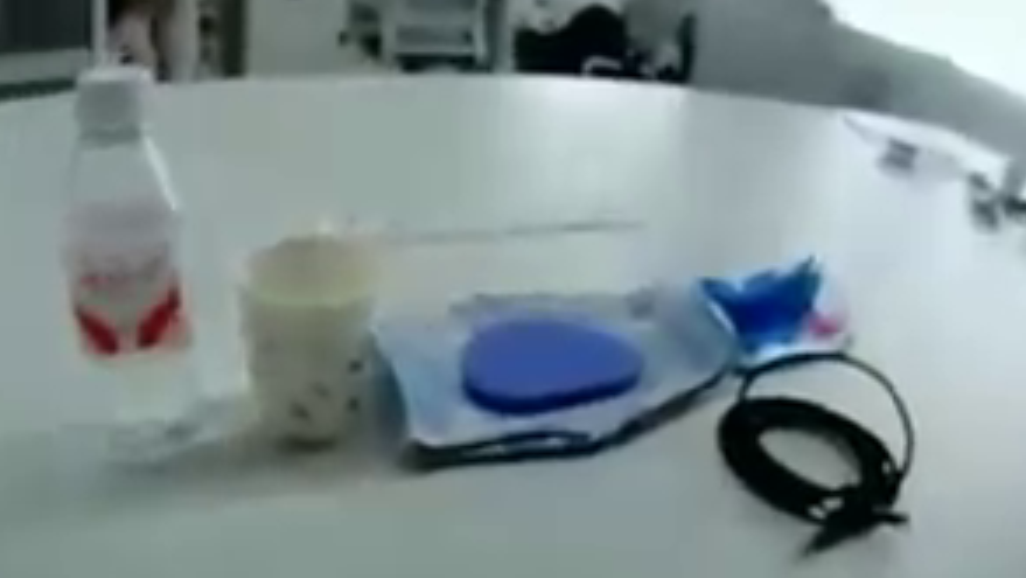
Input: Estimate the cup @ x=299, y=411's real width, not how big it looks in the image. In meters, please. Answer in a sentence.
Output: The width of the cup @ x=299, y=411 is 0.055 m.
Input: How long is the cup @ x=299, y=411 please? In meters, please. Answer in a sentence.
Output: The object referred to as the cup @ x=299, y=411 is roughly 0.101 m long.
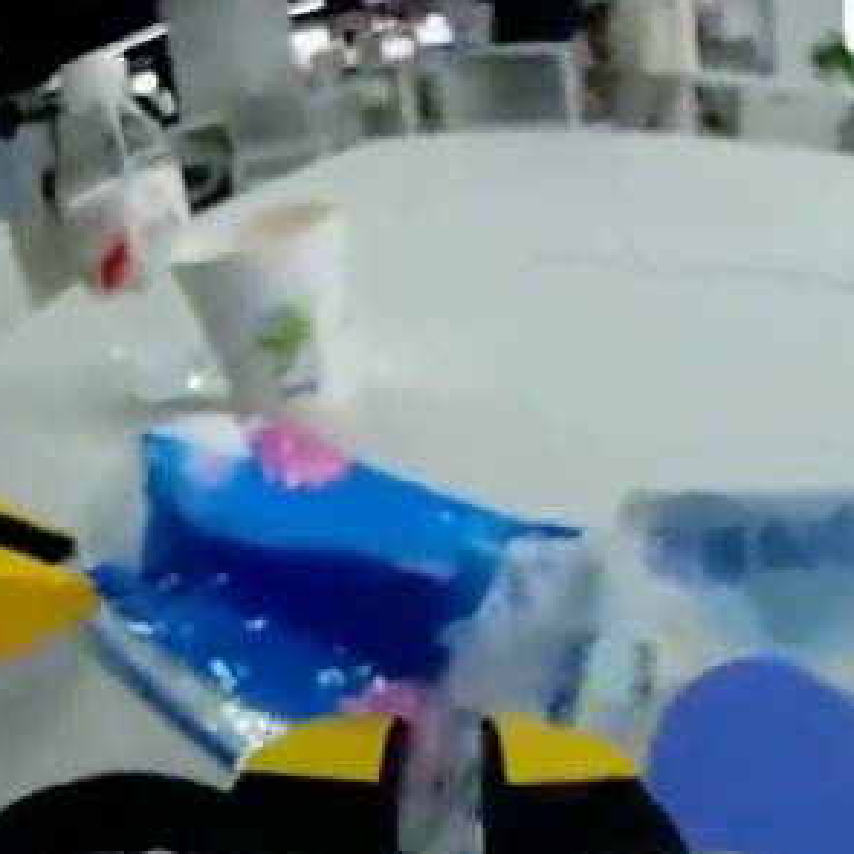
Input: Estimate the paper cup @ x=264, y=276's real width, not how big it looks in the image. In meters, please. Answer in a sentence.
Output: The width of the paper cup @ x=264, y=276 is 0.058 m.
